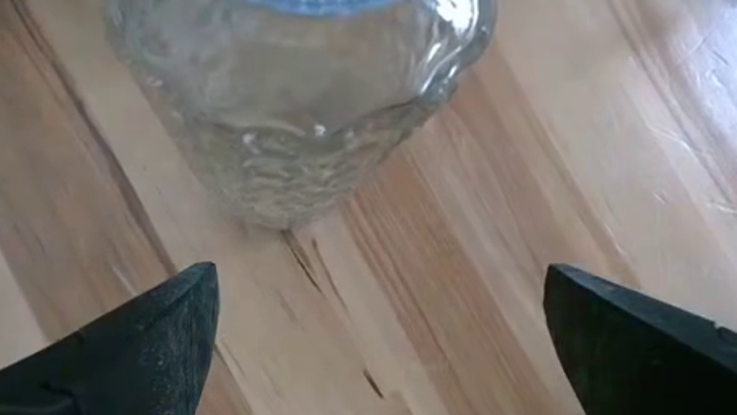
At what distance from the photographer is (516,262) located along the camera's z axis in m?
0.190

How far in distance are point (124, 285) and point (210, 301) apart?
8.2 centimetres

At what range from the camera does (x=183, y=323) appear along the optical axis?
0.278 feet

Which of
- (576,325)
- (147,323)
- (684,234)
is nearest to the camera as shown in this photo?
(147,323)

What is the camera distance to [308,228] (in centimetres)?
17.7

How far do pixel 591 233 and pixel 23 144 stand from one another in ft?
0.656

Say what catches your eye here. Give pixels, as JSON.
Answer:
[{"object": "glass vase", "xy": [291, 47]}]

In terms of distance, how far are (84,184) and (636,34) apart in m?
0.214

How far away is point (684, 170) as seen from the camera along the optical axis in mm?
208

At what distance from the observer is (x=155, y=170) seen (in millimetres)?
170

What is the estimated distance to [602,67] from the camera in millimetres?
207

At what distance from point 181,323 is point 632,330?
71mm

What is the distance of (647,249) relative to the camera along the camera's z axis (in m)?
0.200

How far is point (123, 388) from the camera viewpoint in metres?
0.067

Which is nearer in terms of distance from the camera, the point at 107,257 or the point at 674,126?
the point at 107,257

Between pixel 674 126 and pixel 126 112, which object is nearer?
pixel 126 112

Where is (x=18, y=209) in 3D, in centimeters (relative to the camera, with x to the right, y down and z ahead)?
(-11.3, 0.1, 16.1)

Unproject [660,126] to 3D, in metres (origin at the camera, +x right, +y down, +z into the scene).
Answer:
(0.113, -0.032, 0.208)
